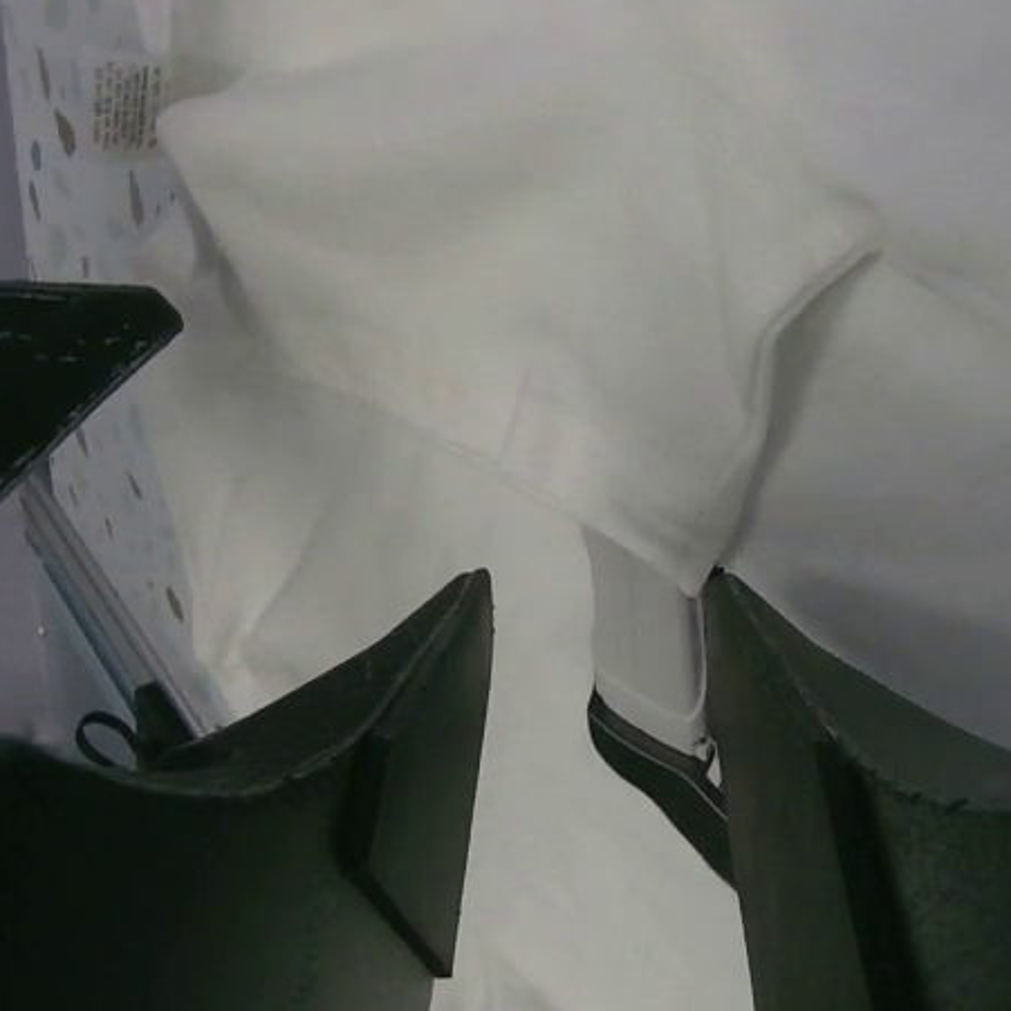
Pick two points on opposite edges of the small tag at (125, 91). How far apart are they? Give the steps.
True size ≈ 2.5 cm
Opposite edges: (125, 54), (125, 155)
Size in pixels = 155 - 54 = 101 px
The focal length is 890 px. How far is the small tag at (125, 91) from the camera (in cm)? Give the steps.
Distance = focal length · true size / size in pixels = 890 · 2.5 / 101 = 22.0 cm
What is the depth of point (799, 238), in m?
0.142
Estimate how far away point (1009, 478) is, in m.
0.128
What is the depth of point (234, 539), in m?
0.343
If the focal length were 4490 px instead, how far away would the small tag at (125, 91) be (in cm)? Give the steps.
Distance = focal length · true size / size in pixels = 4490 · 2.5 / 101 = 111.1 cm
